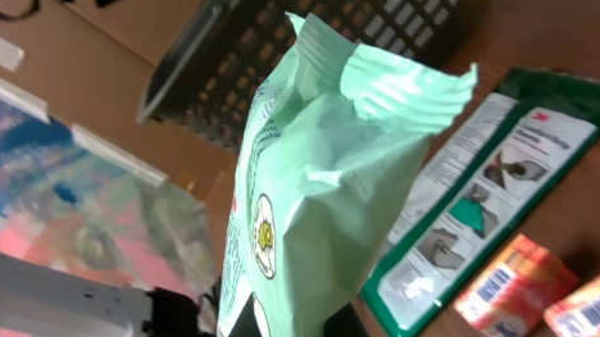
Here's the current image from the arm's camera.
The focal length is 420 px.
From where this photo was taken, how far away is the spot at pixel (409,235)?
=> Approximately 0.438m
Taking depth into account, what's the distance between the spot at pixel (364,308) and the spot at pixel (81,267)?
=> Approximately 0.820m
When you look at this picture and think about how far things are from the camera, which would you say is nearer, the spot at pixel (364,308) or the spot at pixel (90,151)?
=> The spot at pixel (364,308)
The spot at pixel (81,267): less than 0.7m from camera?
=> Nope
